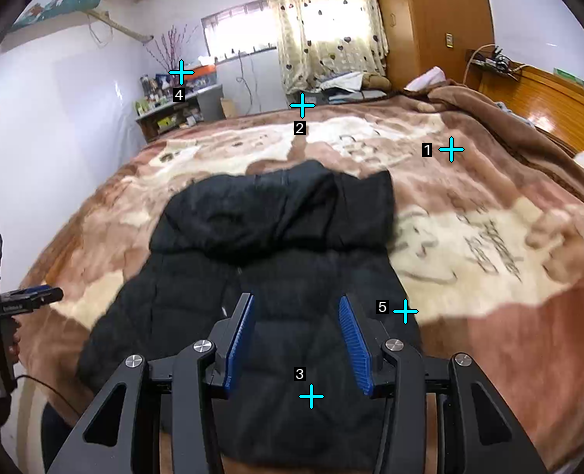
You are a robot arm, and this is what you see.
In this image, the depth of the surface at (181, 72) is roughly 158 cm.
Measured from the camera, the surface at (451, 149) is 55 cm away.
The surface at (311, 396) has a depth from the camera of 21 cm.
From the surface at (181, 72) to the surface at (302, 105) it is 115 cm.
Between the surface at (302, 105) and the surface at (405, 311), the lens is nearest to the surface at (405, 311).
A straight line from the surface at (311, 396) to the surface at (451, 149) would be 71 cm long.
